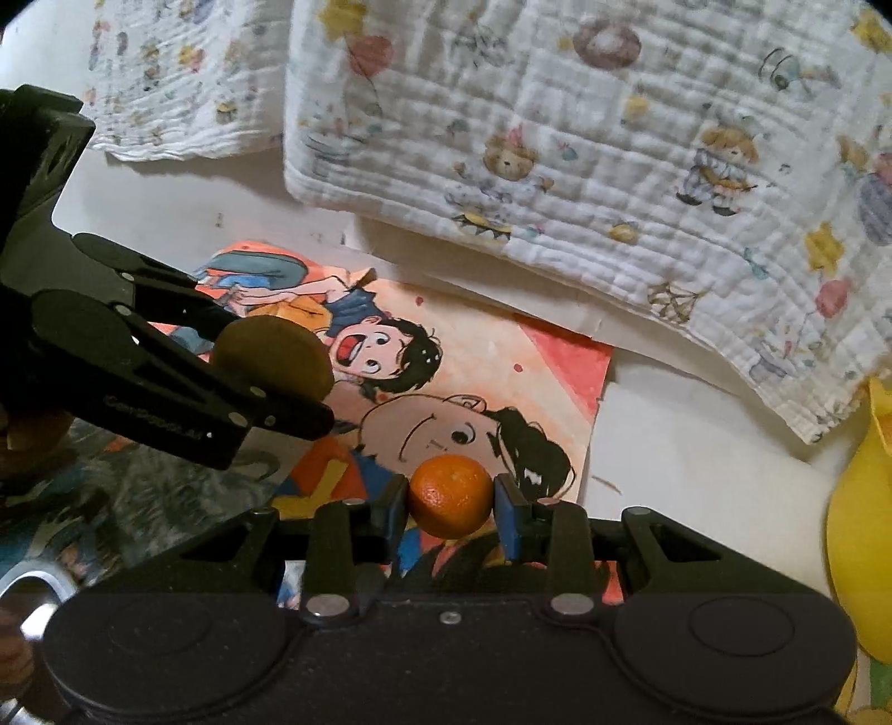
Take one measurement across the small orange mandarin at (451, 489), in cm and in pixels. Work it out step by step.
Actual size ≈ 3.1 cm
Edge pixels: (451, 453), (451, 540)
Apparent size = 540 − 453 = 87 px
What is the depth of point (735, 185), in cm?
16.9
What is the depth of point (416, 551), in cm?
18.1
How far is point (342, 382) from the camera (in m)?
0.26
